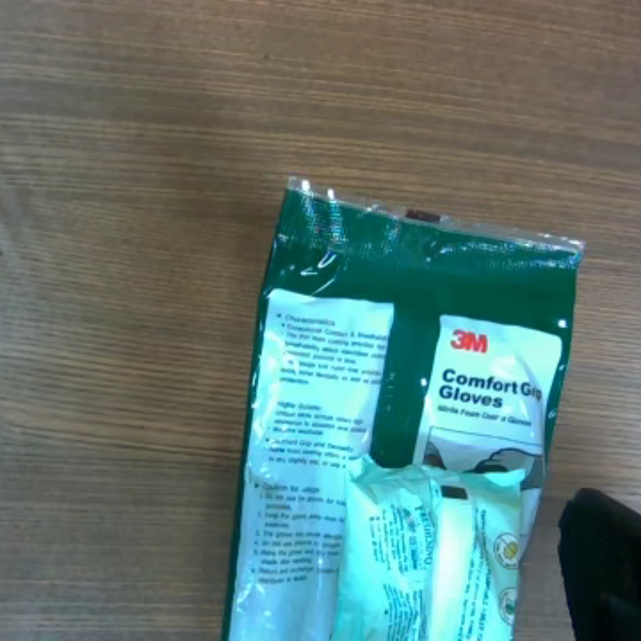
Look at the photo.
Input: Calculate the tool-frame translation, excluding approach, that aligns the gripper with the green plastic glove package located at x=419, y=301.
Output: 65 mm right, 24 mm down
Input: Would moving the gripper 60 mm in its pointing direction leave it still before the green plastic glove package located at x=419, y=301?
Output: yes
